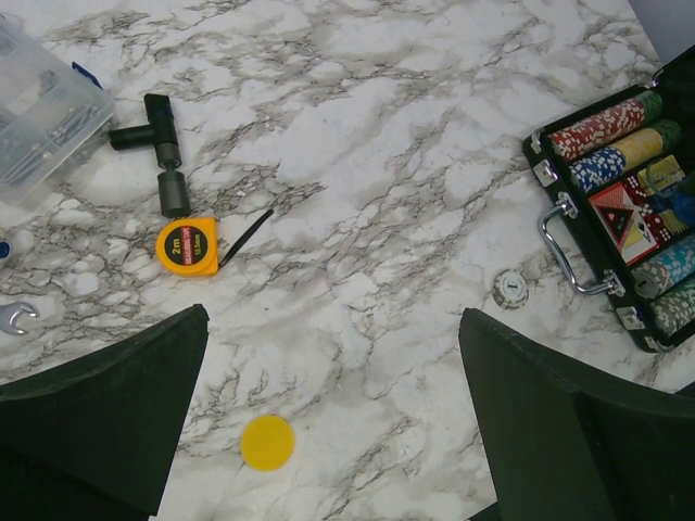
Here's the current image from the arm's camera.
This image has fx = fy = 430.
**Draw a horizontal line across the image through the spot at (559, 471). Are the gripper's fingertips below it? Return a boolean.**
false

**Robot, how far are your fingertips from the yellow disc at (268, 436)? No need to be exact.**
about 12 inches

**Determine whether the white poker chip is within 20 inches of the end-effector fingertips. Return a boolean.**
true

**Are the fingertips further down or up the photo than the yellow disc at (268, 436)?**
up

